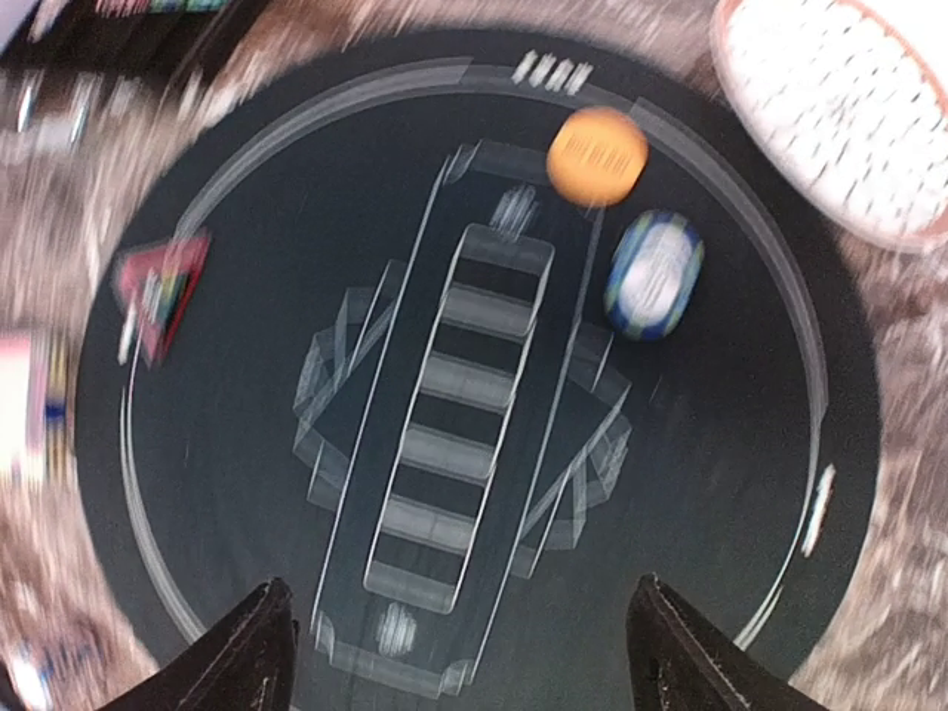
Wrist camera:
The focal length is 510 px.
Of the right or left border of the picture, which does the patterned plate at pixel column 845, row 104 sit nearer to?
Right.
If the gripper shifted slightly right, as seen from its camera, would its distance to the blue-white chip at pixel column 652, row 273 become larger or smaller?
Smaller.
